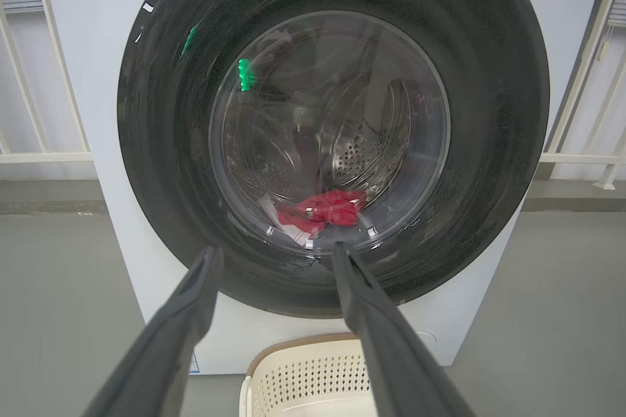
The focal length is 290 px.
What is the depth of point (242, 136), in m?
0.376
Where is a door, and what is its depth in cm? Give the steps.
Pixel: (494, 145)
Edge pixels: (123, 159), (538, 159)
Size in pixels = 538 - 123 = 415 px
Actual size ≈ 45.4 cm
Depth = focal length · actual size / size in pixels = 290 · 45.4 / 415 = 31.7 cm
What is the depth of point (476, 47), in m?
0.268
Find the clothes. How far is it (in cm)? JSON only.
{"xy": [327, 210], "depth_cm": 45.0}
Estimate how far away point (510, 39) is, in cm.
25.6
